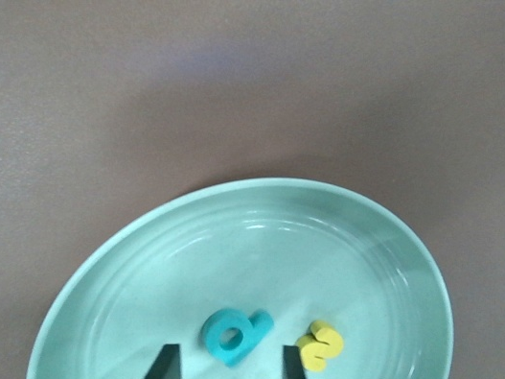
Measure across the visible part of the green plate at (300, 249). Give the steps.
True size: about 18.3 cm
Opposite edges: (45, 319), (450, 319)
Size in pixels = 450 - 45 = 405 px
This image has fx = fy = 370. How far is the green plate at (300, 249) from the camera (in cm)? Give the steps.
Depth = focal length * true size / size in pixels = 370 * 18.3 / 405 = 16.7 cm
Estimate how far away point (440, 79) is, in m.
0.18
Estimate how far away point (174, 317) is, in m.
0.17
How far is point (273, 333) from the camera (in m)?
0.19
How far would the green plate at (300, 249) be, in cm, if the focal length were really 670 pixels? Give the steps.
Depth = focal length * true size / size in pixels = 670 * 18.3 / 405 = 30.3 cm
